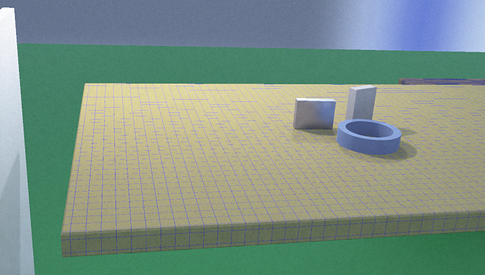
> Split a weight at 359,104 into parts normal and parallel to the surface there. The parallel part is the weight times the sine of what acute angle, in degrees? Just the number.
90
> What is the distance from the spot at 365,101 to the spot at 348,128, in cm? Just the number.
7.2
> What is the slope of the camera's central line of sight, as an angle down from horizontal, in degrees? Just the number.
20
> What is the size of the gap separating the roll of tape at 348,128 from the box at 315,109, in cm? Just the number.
2.4
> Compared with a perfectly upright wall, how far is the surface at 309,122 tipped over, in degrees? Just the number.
0
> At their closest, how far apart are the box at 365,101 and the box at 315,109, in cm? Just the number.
2.8
